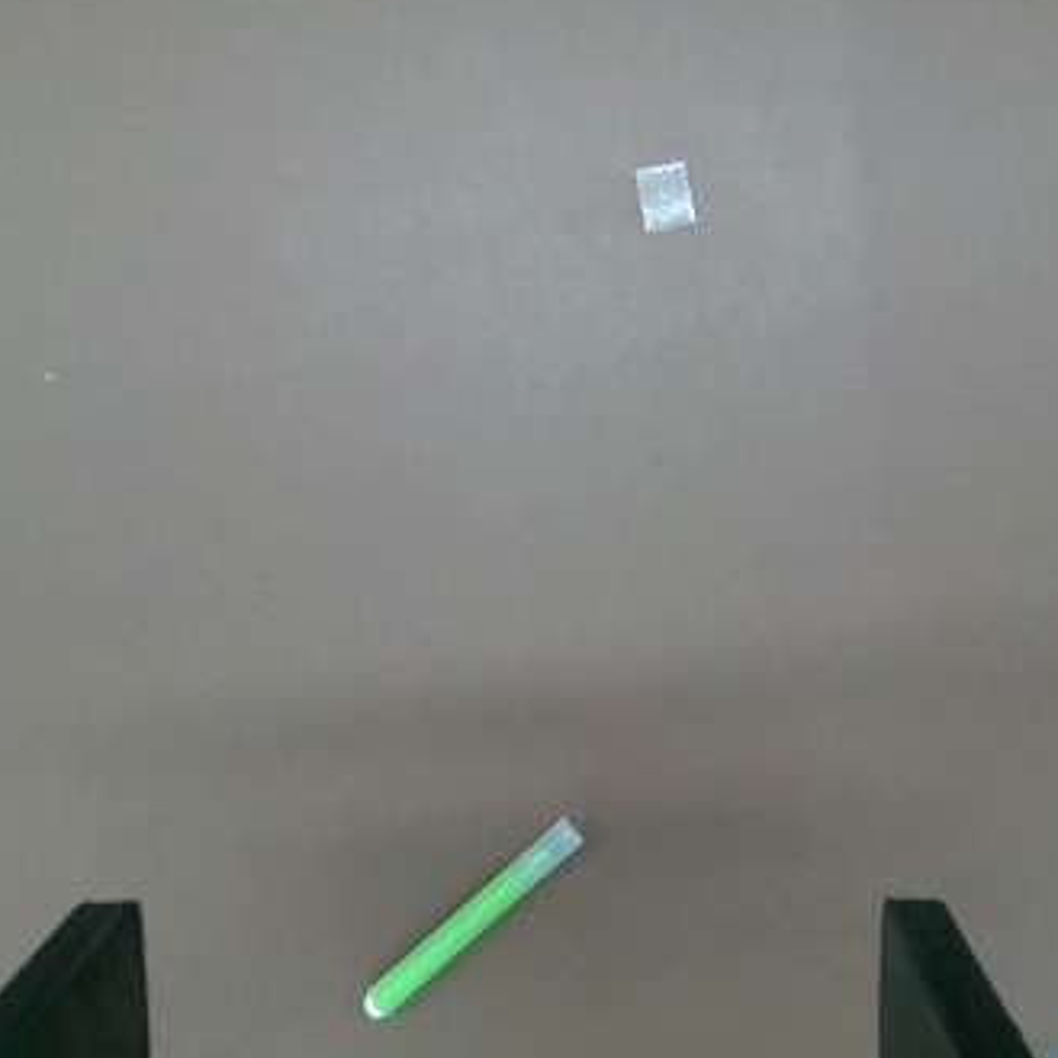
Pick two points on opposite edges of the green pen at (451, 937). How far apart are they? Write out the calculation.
Real size ≈ 13.3 cm
Edges: (367, 1013), (573, 829)
Apparent size = √((573 − 367)² + (1013 − 829)²) = 276 px
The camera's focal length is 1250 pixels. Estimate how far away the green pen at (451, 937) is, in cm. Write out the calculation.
Distance = focal length × real size ÷ apparent size = 1250 × 13.3 ÷ 276 = 60.2 cm
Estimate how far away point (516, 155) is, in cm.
58.6
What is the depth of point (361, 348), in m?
0.590
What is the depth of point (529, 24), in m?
0.583
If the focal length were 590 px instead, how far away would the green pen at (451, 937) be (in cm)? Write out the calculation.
Distance = focal length × real size ÷ apparent size = 590 × 13.3 ÷ 276 = 28.4 cm
